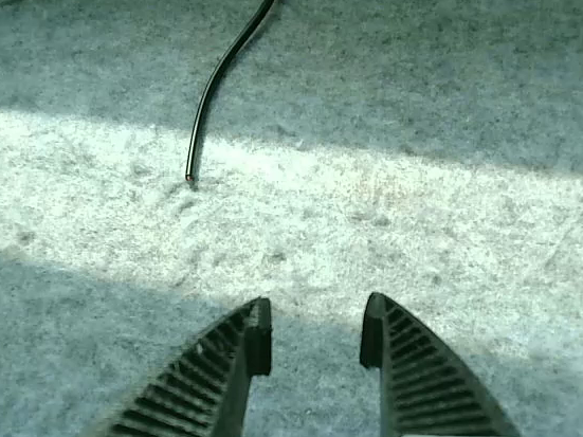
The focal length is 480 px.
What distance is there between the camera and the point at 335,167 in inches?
7.69

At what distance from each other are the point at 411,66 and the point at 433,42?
0.02m

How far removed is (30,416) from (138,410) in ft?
0.30

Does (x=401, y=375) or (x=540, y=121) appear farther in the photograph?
(x=540, y=121)

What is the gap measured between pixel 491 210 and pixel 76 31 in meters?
0.22

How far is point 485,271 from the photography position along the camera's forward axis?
0.553ft

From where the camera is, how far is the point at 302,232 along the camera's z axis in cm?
18.2

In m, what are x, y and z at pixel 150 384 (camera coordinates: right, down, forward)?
(-0.028, 0.033, 0.096)

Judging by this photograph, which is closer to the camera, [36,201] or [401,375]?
[401,375]

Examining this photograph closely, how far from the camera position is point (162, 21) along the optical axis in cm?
24.8

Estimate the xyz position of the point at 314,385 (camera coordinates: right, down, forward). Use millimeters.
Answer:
(8, 54, 154)

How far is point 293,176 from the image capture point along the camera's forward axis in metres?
0.20

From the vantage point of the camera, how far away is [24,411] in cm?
15.9

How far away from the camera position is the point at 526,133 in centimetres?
19.6

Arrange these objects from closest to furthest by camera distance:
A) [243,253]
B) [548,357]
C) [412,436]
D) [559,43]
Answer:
[412,436]
[548,357]
[243,253]
[559,43]

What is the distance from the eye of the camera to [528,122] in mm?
198

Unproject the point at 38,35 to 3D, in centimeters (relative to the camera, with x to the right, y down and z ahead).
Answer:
(-13.0, -9.4, 25.1)

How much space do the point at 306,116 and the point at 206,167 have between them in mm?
49

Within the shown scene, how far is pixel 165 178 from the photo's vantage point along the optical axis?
0.20 metres

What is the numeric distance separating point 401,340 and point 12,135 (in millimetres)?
196

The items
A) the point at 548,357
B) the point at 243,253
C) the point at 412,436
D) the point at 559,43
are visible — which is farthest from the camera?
the point at 559,43

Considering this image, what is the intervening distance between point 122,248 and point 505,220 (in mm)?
146

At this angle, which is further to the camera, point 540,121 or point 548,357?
point 540,121
